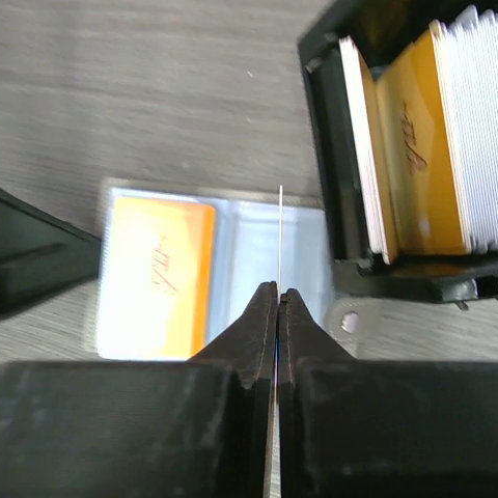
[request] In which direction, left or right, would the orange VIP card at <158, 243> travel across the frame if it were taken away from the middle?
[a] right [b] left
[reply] [b]
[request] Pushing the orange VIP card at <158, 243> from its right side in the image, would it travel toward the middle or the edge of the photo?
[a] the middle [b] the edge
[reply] [b]
